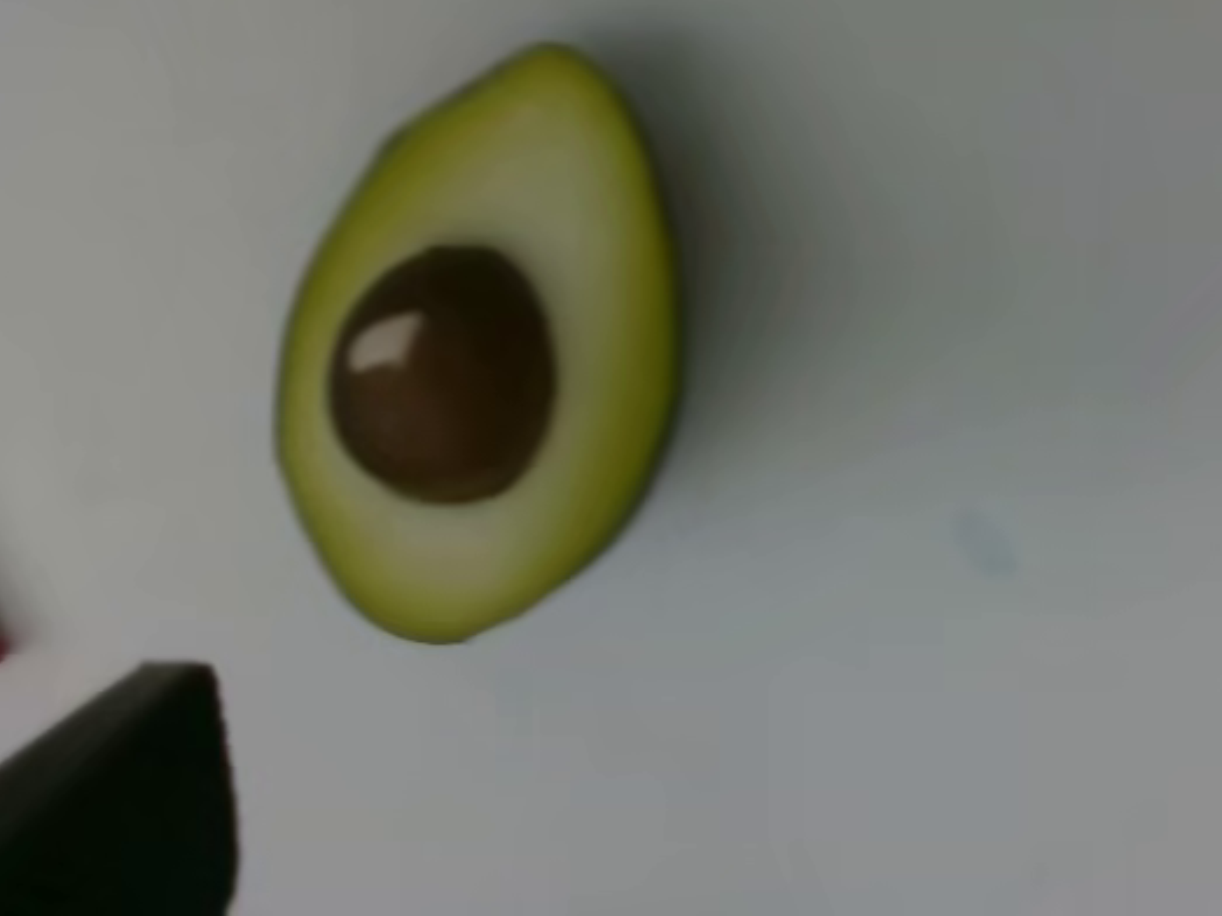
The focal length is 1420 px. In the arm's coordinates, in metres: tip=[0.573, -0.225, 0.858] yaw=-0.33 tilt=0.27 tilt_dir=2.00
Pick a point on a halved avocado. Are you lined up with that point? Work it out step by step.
Halved avocado: pixel (477, 379)
Going straight down, the gripper lands at: (853, 393)
Error right in the image ≈ -0.051 m
Error up in the image ≈ 0.009 m
Image right, in the arm's axes = (cos(yaw), sin(yaw)) = (cos(-0.33), sin(-0.33)) = (0.946, -0.324)
Image up, in the arm's axes = (-sin(yaw), cos(yaw)) = (0.324, 0.946)
Move = error right · image right + error up · image up = -0.051 · (0.946, -0.324) + 0.009 · (0.324, 0.946) = (-0.045, 0.025) m
Goal = tip + move = (0.573, -0.225) + (-0.045, 0.025) = (0.528, -0.200) m
Distance to move = √((-0.045)² + 0.025²) = 0.051 m
Lined up (within 0.02 m)? 0.051 ≥ 0.02, so no
